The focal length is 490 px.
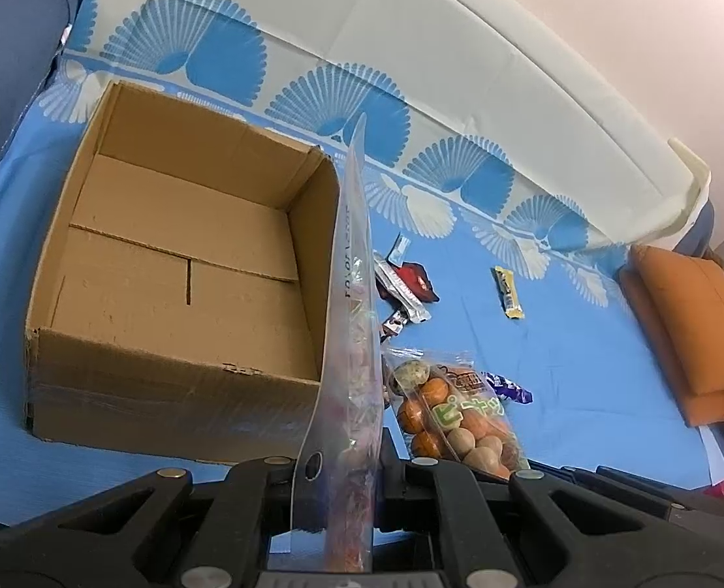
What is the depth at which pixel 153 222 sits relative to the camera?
483 millimetres

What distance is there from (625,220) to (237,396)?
1.24 meters

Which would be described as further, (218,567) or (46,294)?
(46,294)

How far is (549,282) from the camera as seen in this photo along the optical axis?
1.03 metres

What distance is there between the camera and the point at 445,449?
20.7cm

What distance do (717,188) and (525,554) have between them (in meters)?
1.93

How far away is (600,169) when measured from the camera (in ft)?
3.49

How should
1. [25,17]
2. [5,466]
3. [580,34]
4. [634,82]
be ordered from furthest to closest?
[634,82] > [580,34] > [25,17] > [5,466]

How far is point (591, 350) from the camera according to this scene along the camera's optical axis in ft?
3.10

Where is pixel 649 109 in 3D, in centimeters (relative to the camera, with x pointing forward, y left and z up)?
(112.5, -80.7, 53.0)

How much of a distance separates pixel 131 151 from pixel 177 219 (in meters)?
0.11

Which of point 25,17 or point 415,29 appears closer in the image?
point 25,17

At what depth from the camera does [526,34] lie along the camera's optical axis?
0.80 m

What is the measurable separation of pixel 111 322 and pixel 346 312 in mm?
336

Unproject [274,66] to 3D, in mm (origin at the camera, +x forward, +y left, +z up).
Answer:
(720, 140, 371)

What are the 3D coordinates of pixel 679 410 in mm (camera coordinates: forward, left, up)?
(1057, -843, -294)

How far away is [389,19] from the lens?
0.72 m

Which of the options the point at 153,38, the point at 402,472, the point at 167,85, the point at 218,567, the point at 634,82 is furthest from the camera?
the point at 634,82

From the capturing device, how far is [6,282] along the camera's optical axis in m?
0.36

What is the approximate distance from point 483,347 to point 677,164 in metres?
0.94

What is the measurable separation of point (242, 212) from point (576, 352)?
0.69m

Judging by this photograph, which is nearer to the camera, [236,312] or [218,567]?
[218,567]

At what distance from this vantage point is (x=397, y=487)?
3.85 inches
